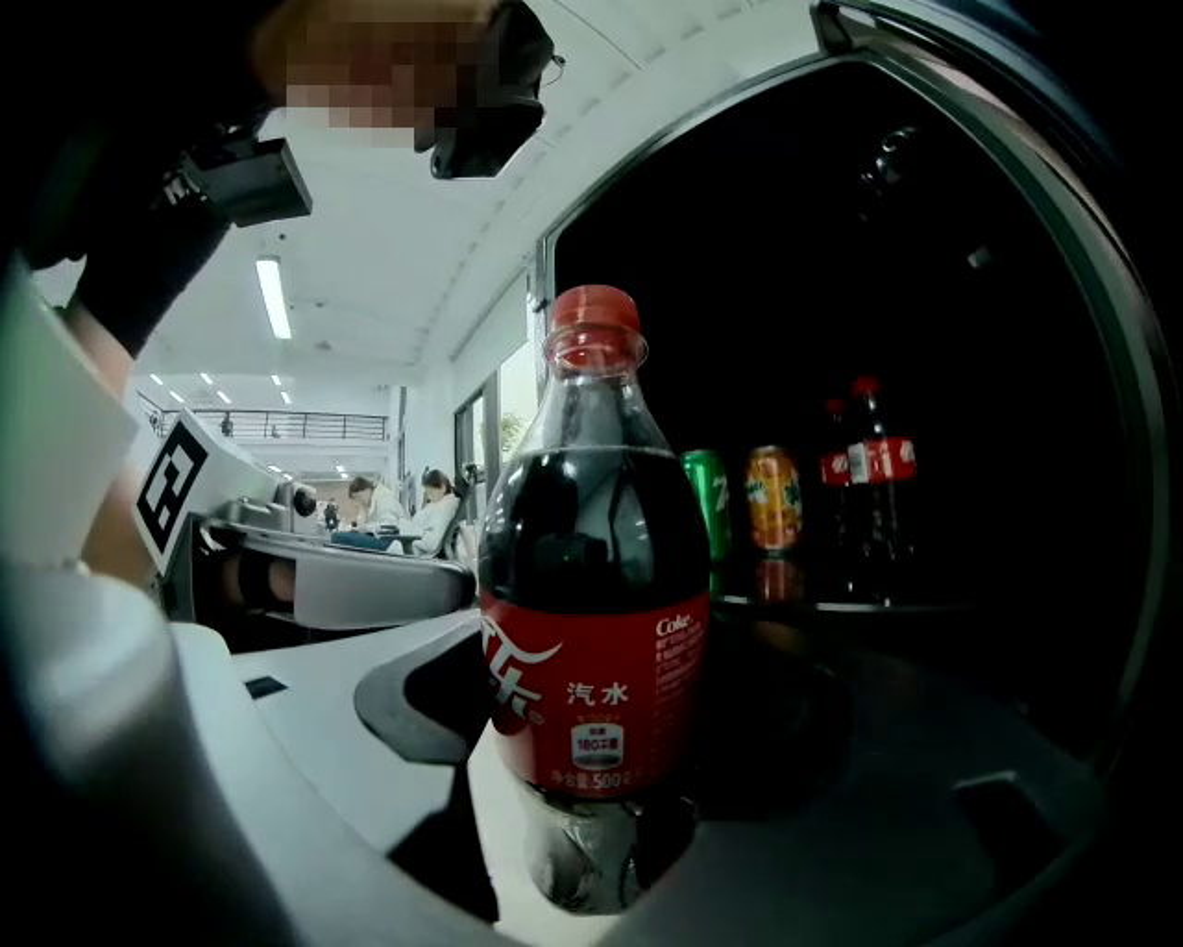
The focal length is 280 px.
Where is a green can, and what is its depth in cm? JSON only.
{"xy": [705, 465], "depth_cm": 26.6}
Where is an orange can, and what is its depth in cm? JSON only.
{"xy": [773, 481], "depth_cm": 26.0}
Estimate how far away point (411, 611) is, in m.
0.090
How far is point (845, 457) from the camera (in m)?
0.215
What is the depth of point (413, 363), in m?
3.439
